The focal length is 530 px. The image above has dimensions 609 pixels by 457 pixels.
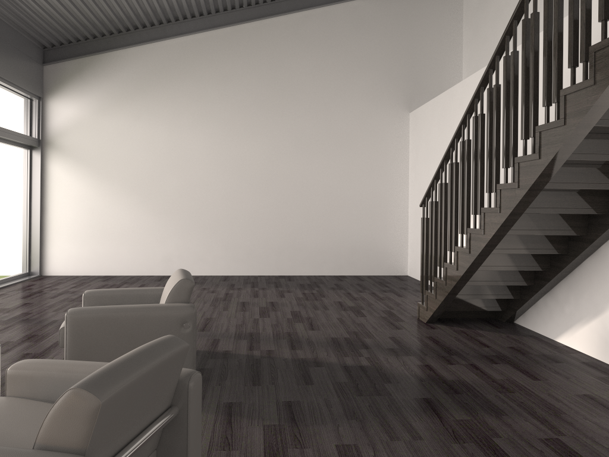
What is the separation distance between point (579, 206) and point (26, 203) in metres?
8.45

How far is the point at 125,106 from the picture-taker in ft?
30.4

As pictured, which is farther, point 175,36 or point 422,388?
point 175,36

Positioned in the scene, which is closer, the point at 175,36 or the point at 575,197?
the point at 575,197

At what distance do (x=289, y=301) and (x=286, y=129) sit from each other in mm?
3747

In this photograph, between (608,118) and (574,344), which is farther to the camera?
(574,344)

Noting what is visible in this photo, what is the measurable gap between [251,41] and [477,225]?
208 inches

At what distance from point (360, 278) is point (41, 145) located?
601cm

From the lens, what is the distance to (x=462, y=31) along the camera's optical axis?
32.3 ft

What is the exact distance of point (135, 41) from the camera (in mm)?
9281

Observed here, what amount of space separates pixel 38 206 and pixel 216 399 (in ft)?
23.3

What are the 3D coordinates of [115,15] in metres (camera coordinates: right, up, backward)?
(-3.04, 3.10, -8.48)

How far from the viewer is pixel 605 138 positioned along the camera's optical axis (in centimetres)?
345

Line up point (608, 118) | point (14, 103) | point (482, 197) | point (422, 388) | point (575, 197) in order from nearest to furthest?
point (608, 118), point (422, 388), point (575, 197), point (482, 197), point (14, 103)

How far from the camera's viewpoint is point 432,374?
388 centimetres

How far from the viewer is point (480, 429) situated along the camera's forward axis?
9.58 feet

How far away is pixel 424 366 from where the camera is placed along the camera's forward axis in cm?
409

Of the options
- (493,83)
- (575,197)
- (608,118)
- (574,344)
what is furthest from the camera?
(493,83)

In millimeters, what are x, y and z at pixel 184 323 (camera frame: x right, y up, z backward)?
(-815, -784, -3584)

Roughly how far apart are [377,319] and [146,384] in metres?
4.33

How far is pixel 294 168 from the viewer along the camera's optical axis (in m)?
9.55

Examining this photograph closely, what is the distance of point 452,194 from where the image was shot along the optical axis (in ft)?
16.1

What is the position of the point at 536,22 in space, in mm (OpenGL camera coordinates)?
(1542, 1236, -3509)
